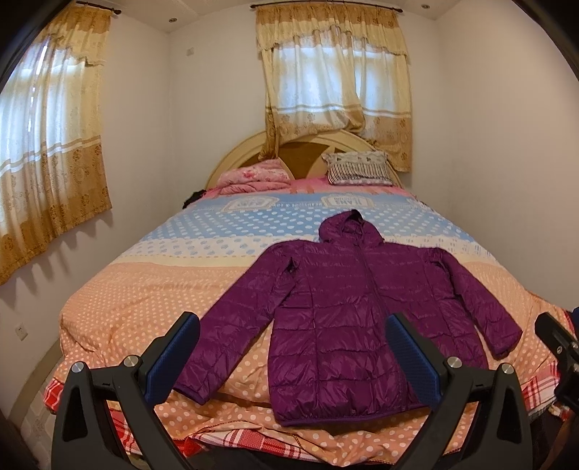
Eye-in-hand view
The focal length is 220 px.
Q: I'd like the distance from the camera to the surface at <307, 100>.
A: Maybe 166.9cm.
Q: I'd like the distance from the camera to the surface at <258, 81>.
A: Maybe 166.3cm.
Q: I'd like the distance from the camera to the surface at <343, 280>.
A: Maybe 53.8cm.
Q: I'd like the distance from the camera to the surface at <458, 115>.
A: Maybe 135.6cm.
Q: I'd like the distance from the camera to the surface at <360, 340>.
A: Maybe 36.7cm.
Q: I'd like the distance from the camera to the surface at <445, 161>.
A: Maybe 174.3cm.
